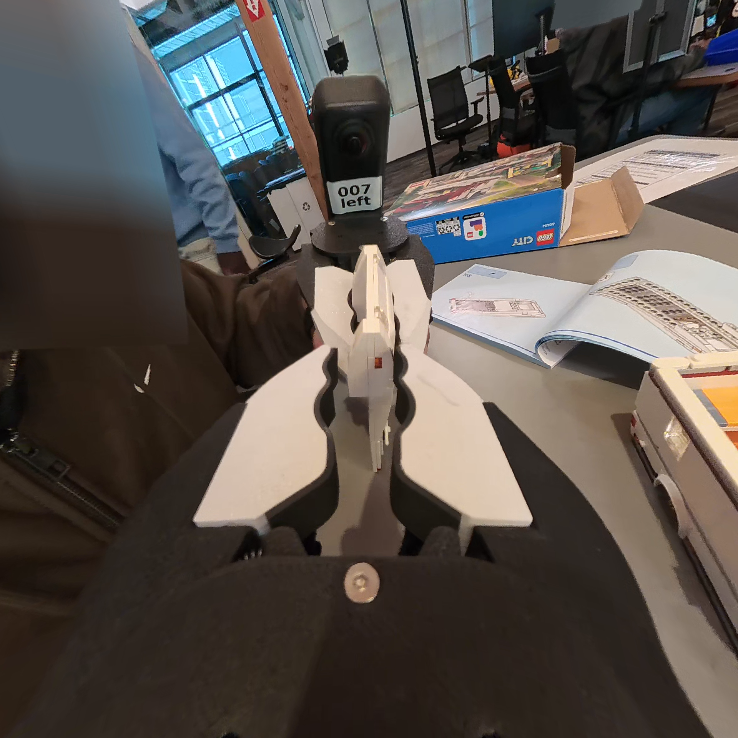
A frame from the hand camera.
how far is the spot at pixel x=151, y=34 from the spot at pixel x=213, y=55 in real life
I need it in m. approximately 0.83 m
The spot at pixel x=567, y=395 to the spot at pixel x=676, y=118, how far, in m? approximately 2.47 m
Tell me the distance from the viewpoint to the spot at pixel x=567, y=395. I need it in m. approximately 0.25 m
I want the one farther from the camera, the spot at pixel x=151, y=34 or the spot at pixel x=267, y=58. the spot at pixel x=151, y=34
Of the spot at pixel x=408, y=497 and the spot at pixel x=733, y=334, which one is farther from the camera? the spot at pixel x=733, y=334
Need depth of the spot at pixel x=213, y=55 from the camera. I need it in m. approximately 4.10 m
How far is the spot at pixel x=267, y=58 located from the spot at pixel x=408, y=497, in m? approximately 3.14 m
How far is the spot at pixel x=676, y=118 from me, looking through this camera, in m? approximately 1.67 m
